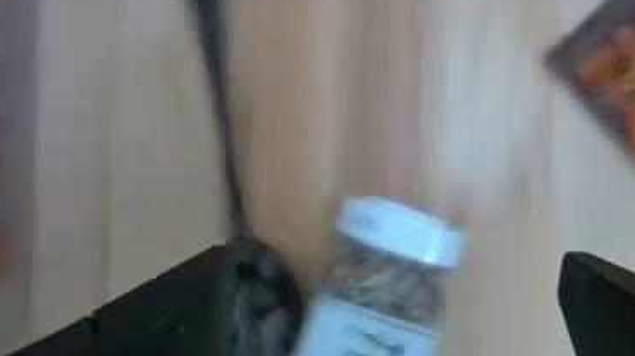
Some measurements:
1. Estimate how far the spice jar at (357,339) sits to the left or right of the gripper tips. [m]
left 0.009
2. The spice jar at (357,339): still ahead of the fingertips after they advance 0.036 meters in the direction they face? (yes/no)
yes
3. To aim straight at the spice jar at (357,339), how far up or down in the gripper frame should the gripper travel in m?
down 0.055
